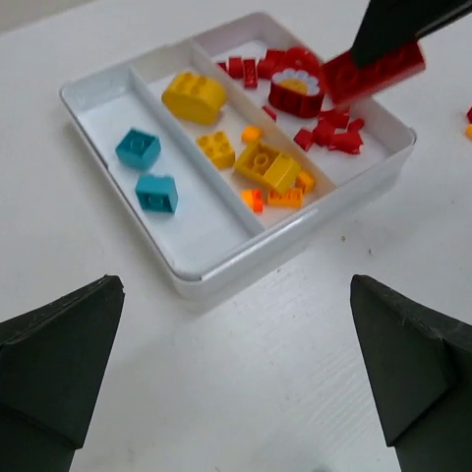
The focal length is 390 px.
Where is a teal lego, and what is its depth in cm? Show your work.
Pixel: (138, 149)
Edges: (120, 143), (158, 156)
Apparent size = √((158 − 120)² + (156 − 143)²) = 40 px
True size ≈ 3.8 cm
Distance from the camera = focal length × true size / apparent size = 390 × 3.8 / 40 = 37.0 cm
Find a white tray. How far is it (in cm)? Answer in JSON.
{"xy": [213, 240], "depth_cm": 34.9}
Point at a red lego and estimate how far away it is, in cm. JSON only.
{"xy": [349, 83], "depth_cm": 27.4}
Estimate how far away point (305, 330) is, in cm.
32.0
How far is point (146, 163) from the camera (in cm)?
37.5
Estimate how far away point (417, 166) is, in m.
0.404
